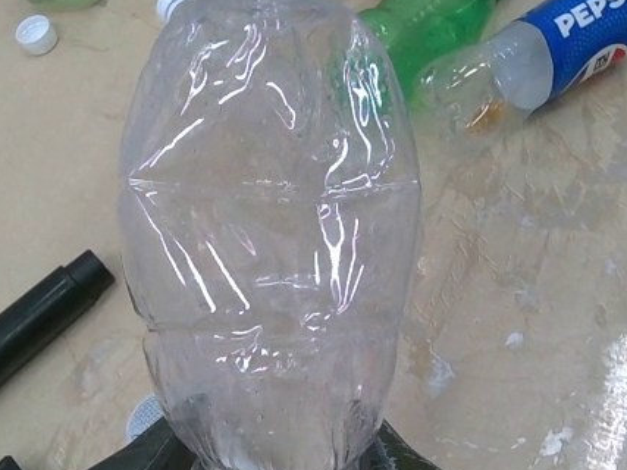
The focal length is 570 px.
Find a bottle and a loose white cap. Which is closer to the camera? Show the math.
Bottle: pixel (270, 226), depth ≈ 9.3 cm
Loose white cap: pixel (37, 33), depth ≈ 47.3 cm
Comparison: 9.3 < 47.3
Closer to the camera: bottle
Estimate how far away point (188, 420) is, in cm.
9.6
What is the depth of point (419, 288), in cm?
34.2
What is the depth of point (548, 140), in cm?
36.2
